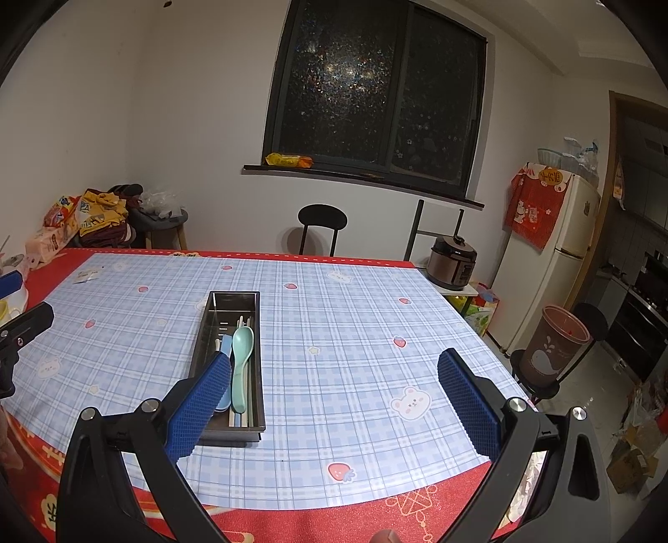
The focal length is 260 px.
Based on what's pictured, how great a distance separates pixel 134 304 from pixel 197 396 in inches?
19.73

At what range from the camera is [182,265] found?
590mm

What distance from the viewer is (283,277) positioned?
61.7 cm

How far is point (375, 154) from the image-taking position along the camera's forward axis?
1437mm

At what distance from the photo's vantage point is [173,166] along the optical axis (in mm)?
1126

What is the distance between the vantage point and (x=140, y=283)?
0.484 m

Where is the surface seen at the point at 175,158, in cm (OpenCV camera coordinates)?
(-85.8, -65.8, 111.0)

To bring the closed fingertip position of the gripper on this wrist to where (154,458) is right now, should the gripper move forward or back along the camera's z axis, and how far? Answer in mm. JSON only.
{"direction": "back", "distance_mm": 89}

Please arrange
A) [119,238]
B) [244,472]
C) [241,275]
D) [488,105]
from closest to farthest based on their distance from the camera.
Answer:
[244,472]
[241,275]
[119,238]
[488,105]

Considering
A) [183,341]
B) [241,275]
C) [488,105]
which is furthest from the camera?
[488,105]

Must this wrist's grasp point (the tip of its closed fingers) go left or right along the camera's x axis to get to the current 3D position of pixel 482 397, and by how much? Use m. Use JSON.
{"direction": "right", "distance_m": 0.048}

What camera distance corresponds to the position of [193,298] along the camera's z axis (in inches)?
18.98

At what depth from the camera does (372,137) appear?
4.529 ft

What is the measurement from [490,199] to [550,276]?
72.3cm

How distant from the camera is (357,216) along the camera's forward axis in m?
1.481

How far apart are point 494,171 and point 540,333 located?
1.282m

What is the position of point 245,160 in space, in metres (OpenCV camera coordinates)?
(-0.461, -0.627, 1.218)

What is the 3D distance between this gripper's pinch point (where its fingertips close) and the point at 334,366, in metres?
0.277

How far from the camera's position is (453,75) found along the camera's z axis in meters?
1.215

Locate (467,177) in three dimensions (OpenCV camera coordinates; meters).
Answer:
(0.989, -0.733, 1.584)

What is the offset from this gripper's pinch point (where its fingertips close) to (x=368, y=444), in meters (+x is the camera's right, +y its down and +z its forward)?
(0.044, 0.169, 0.138)

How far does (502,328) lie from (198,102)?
2466mm

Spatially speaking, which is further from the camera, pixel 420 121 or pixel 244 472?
pixel 420 121

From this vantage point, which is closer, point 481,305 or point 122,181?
point 122,181

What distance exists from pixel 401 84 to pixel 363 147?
0.515m

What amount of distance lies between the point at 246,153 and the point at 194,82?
0.557 m

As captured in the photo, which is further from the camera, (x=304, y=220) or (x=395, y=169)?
(x=395, y=169)
